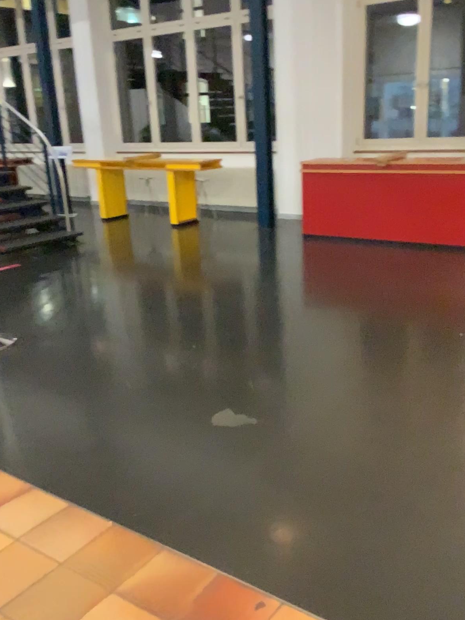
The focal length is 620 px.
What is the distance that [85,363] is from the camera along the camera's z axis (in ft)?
12.9

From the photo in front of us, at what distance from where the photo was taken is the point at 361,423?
302 cm

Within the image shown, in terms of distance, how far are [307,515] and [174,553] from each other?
1.68 ft

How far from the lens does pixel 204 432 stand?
301cm

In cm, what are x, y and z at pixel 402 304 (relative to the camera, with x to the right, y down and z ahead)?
(130, -4, 472)

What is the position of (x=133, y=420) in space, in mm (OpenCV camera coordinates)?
(-500, 555, 3169)

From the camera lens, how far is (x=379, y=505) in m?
2.37

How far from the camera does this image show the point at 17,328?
463cm

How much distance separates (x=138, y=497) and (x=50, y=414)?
0.99 meters

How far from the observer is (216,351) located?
4.00 m

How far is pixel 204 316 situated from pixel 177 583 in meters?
2.75

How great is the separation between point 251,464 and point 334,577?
756 millimetres

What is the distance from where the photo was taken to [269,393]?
134 inches

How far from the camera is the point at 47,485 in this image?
2.65 metres

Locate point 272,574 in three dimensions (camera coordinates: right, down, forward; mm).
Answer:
(131, 867, 2060)

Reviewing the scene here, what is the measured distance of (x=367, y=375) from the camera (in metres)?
3.56

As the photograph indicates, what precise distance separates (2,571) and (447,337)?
2.97 metres
